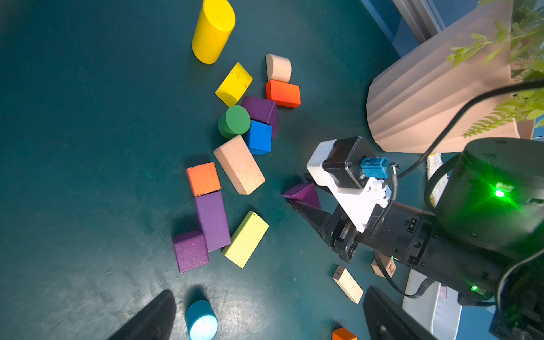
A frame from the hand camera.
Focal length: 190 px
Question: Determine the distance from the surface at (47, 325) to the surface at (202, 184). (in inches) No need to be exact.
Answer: My estimate is 7 inches.

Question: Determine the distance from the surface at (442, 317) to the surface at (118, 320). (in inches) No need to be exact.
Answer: My estimate is 27 inches.

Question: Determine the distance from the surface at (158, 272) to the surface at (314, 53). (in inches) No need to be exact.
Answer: My estimate is 14 inches.

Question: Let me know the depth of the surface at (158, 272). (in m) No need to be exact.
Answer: The depth is 0.20 meters.

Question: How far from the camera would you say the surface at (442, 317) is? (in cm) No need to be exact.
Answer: Looks like 48 centimeters.

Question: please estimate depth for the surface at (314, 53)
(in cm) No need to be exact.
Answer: It's about 31 centimeters away.

